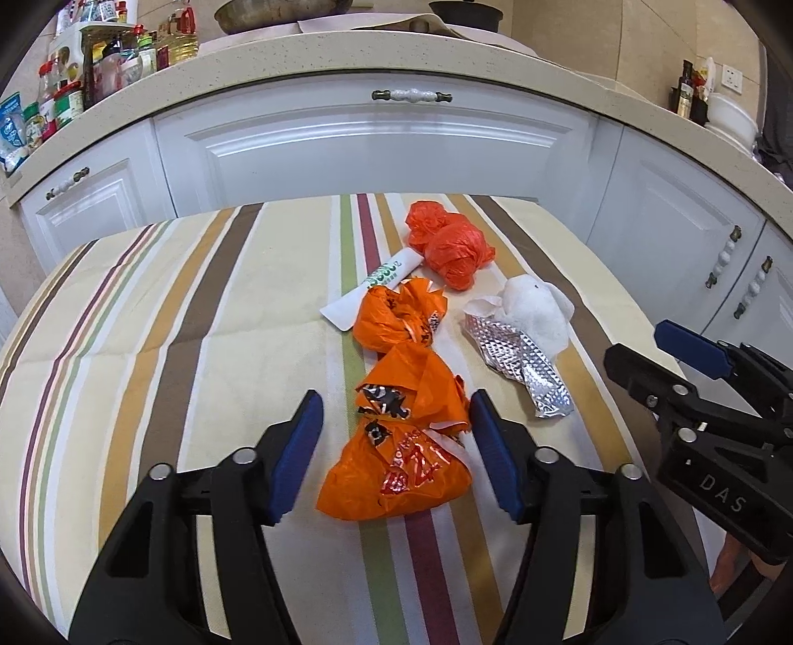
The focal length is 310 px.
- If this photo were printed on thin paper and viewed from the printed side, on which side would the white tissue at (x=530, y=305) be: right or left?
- right
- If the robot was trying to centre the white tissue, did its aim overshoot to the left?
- yes
